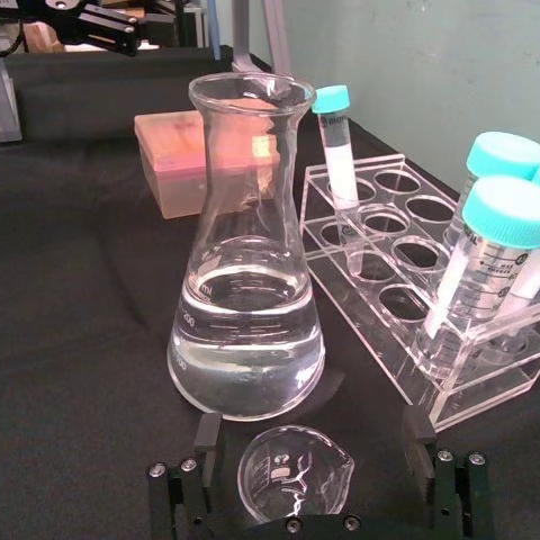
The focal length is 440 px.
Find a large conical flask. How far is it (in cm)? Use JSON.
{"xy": [245, 353], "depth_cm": 20.3}
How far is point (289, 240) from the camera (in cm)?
19.1
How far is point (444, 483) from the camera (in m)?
0.124
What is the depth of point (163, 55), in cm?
69.7
